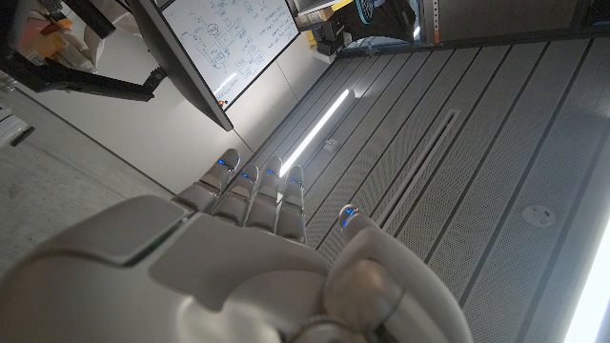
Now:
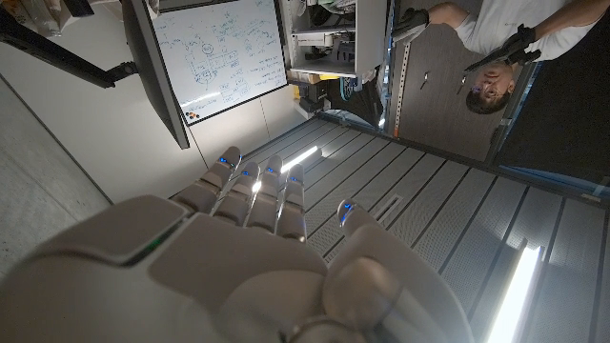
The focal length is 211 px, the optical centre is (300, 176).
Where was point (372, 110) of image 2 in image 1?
[401, 22]
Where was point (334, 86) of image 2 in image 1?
[350, 12]
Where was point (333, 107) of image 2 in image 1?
[354, 38]
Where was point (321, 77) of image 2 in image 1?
[334, 8]
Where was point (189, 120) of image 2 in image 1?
[222, 107]
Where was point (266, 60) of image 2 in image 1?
[271, 15]
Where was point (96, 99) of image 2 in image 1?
[143, 119]
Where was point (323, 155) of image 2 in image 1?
[357, 96]
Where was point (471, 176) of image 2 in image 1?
[552, 52]
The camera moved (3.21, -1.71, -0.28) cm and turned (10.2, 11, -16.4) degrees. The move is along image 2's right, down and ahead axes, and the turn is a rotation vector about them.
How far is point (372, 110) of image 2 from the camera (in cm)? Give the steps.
Match in image 1: (401, 22)
Lens distortion: small, but non-square pixels can throw off triangulation
Depth by eye ≈ 234.4 cm
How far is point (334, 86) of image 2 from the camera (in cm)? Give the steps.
Match in image 1: (350, 12)
Lens distortion: small, but non-square pixels can throw off triangulation
Depth by eye ≈ 253.6 cm
